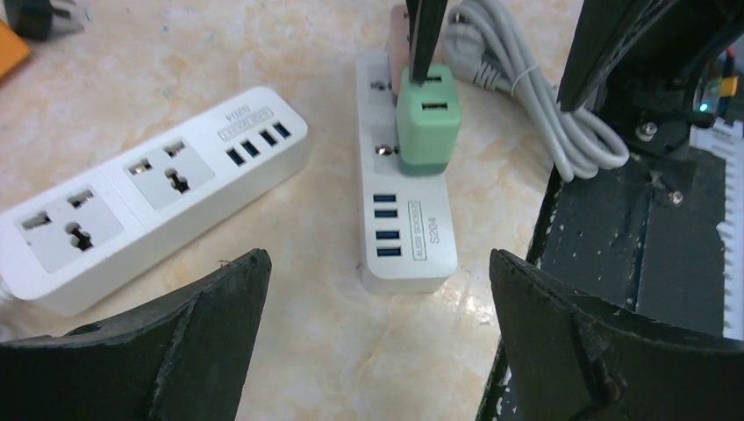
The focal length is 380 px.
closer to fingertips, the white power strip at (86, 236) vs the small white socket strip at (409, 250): the small white socket strip
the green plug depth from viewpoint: 18.4 centimeters
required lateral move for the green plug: right
